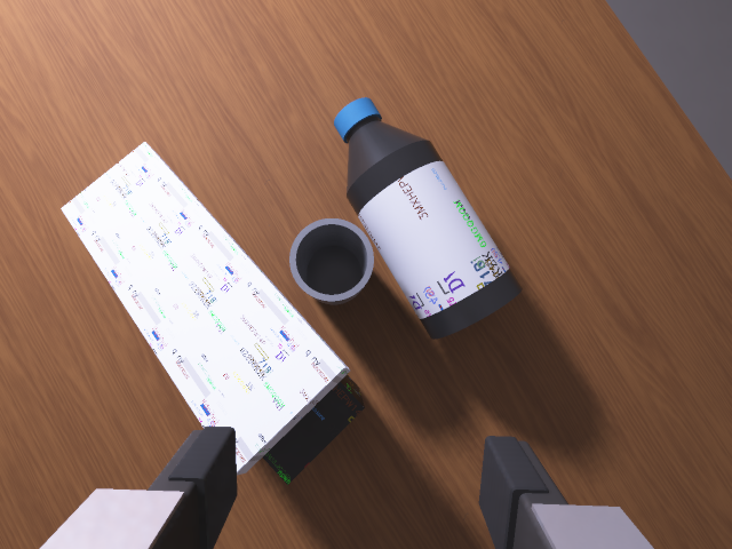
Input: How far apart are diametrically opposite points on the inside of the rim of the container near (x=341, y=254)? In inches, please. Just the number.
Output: 1.6
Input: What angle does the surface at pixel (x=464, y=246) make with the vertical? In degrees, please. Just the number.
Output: 81
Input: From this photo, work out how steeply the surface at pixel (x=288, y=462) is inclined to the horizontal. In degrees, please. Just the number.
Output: 0
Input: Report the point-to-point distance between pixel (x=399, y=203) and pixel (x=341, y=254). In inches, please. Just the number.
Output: 2.8
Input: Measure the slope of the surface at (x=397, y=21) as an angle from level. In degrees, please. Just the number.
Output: 0
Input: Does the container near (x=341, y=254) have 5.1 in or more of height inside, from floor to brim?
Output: No.
